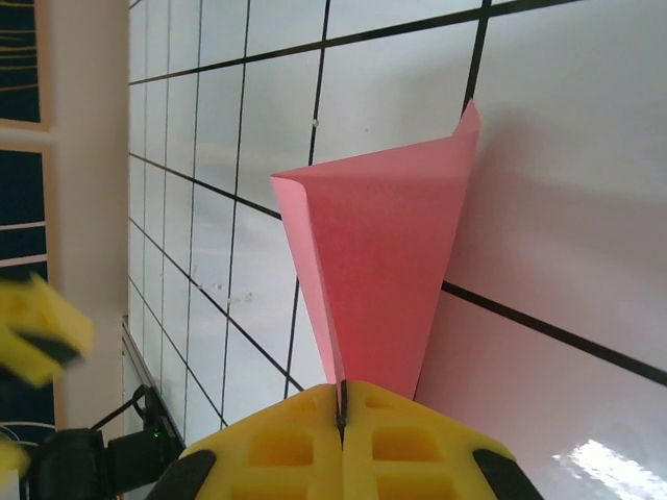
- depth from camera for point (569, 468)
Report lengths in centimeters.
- approx. 12.9 cm
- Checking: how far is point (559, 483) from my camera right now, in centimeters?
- approx. 13.2 cm
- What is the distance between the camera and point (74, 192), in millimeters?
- approx. 636 mm
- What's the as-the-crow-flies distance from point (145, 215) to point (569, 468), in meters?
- approx. 0.561 m
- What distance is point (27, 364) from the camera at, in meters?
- approx. 0.175 m
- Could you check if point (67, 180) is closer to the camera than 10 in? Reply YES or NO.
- NO
